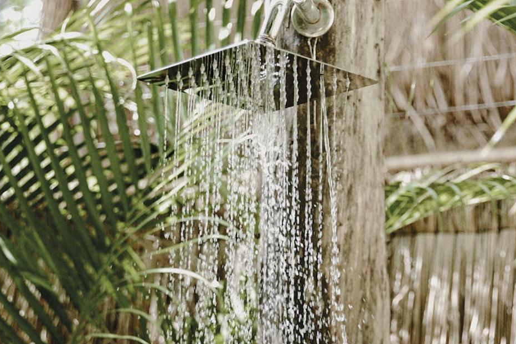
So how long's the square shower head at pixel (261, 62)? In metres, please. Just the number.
0.30
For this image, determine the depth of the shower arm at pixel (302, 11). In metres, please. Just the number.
1.78
